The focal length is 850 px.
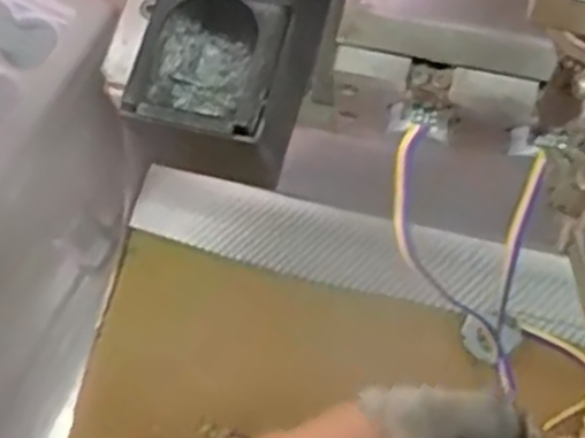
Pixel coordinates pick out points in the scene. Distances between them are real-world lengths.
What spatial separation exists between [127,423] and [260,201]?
0.441 feet

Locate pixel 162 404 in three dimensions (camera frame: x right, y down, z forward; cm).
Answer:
(-6.7, 9.4, 44.4)

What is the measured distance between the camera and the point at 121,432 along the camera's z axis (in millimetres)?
437

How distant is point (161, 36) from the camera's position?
0.326 meters

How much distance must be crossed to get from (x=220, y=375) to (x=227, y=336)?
0.066ft

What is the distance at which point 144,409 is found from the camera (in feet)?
1.448

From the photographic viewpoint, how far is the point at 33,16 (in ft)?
1.460

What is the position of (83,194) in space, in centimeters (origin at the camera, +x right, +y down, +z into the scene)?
(-11.4, -1.4, 46.2)

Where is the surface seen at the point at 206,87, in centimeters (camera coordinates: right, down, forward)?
(-3.7, -5.7, 36.2)

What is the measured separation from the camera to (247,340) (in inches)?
17.92

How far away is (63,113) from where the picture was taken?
41.9cm

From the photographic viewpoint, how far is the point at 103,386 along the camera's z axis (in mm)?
442

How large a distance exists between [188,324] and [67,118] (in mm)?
125

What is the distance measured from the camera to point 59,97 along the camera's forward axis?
416mm

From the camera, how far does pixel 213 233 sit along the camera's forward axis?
46.5 cm
